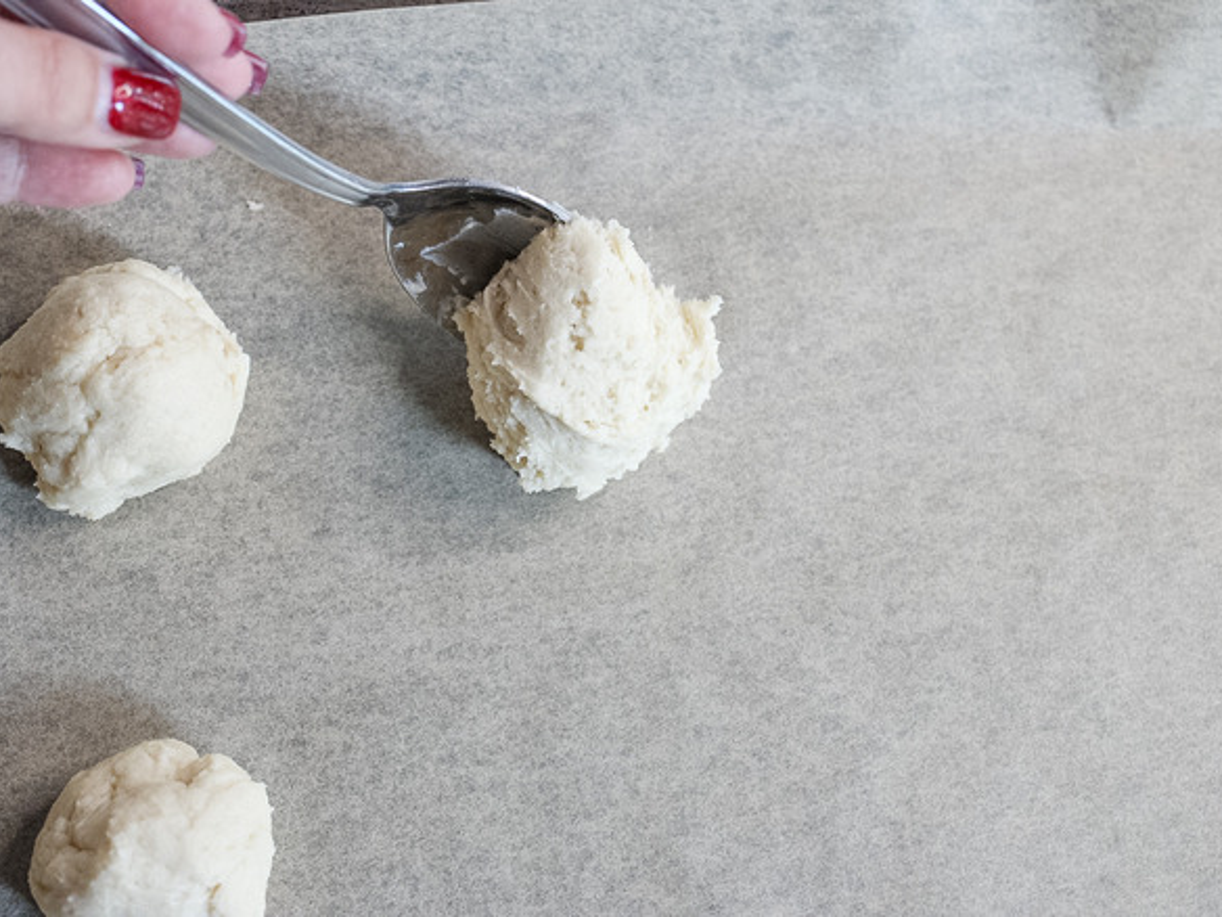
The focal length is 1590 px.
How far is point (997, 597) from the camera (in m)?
0.274
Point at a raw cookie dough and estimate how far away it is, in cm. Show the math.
Pixel: (584, 359)
Edge pixels: (566, 486), (609, 220)
Size in the image = √((609 - 566)² + (486 - 220)²) = 269 px
Physical size ≈ 4.3 cm
Distance = focal length × physical size / size in the image = 1590 × 4.3 / 269 = 25.4 cm
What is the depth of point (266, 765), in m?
0.254
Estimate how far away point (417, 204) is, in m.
0.255
